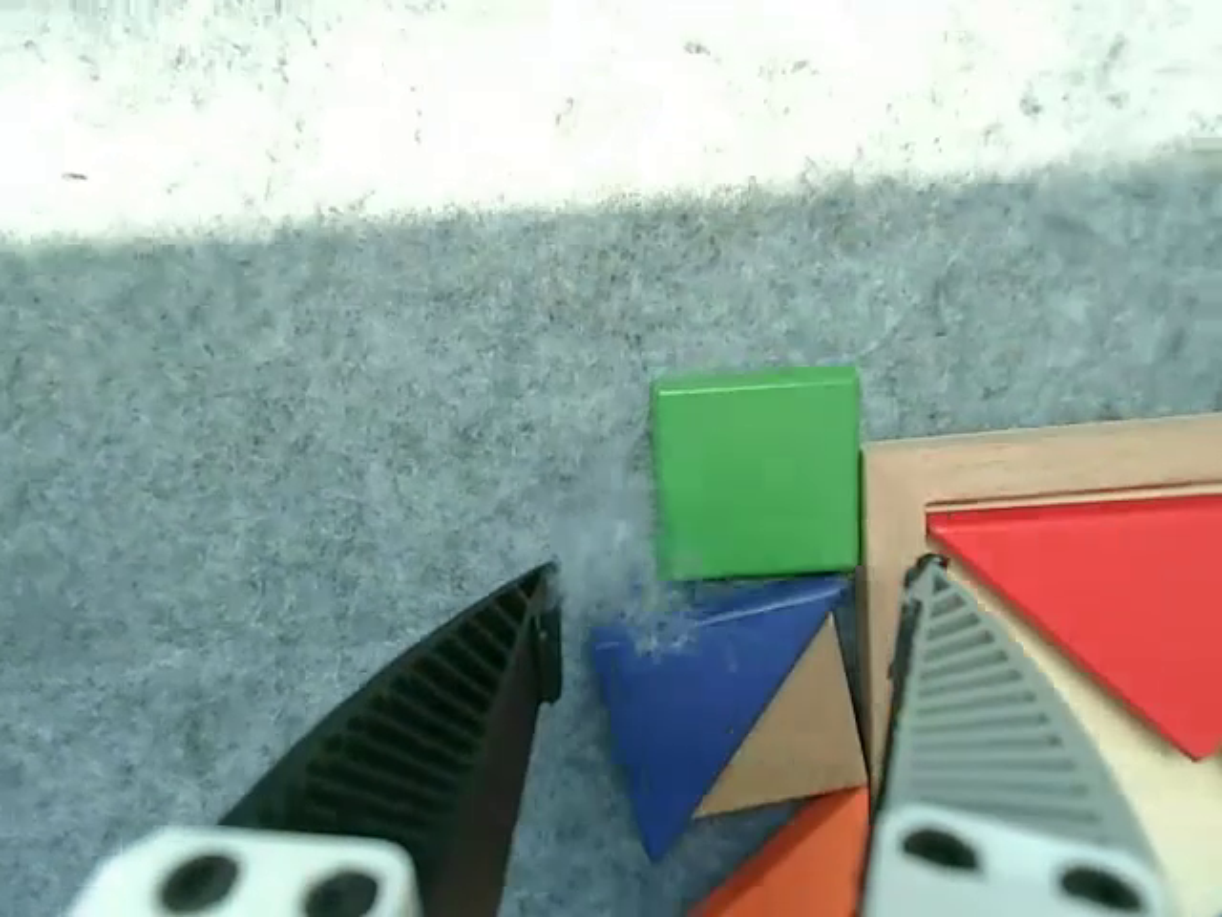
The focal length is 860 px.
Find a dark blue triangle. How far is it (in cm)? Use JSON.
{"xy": [684, 705], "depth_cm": 15.8}
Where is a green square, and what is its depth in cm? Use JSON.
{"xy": [753, 447], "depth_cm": 14.7}
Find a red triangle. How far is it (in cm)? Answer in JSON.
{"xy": [1117, 581], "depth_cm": 14.9}
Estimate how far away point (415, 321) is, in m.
0.154
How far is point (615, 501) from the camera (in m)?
0.160
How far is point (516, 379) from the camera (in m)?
0.156
